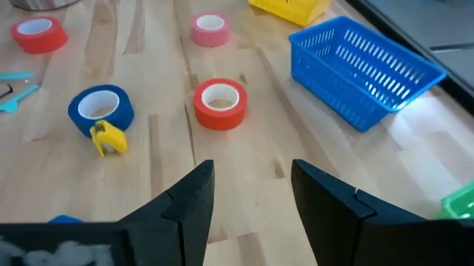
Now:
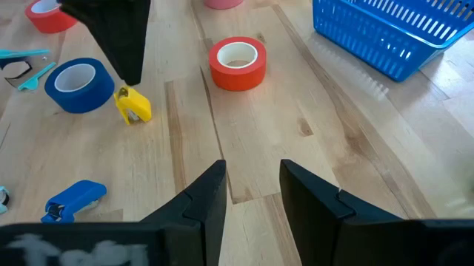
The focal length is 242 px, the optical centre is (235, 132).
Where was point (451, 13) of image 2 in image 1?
[404, 76]
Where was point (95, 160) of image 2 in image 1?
[73, 193]
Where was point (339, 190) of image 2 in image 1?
on the gripper
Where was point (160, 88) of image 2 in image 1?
[144, 121]
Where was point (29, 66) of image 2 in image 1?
[10, 89]
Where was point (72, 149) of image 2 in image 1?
[50, 179]
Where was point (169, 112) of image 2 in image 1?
[151, 147]
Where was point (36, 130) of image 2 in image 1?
[11, 157]
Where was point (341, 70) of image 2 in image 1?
[313, 117]
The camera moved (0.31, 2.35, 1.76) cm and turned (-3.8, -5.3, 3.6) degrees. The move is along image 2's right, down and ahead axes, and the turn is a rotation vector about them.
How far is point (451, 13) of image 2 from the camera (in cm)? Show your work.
Same point in image 1: (404, 76)
Lens distortion: small
Corrected for the turn = (404, 76) rotated by (3.8, 5.3, -3.6) degrees = (439, 42)
Shift in y = 42 - 13 = 29 px
Pixels from centre = 42 - 132 = -90 px
Depth = (focal length × move down - pixels from centre × move ahead) / shift = (242 × 2.35 - (-90) × 1.76) / 29 = (568.7 - (-158.4)) / 29 = 727.1 / 29 = 25.1 cm
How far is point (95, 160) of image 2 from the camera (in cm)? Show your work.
Same point in image 1: (73, 193)
Lens distortion: small
Corrected for the turn = (73, 193) rotated by (3.8, 5.3, -3.6) degrees = (109, 182)
Shift in y = 182 - 160 = 22 px
Pixels from centre = 182 - 132 = 50 px
Depth = (focal length × move down - pixels from centre × move ahead) / shift = (242 × 2.35 - 50 × 1.76) / 22 = (568.7 - 88) / 22 = 480.7 / 22 = 21.8 cm
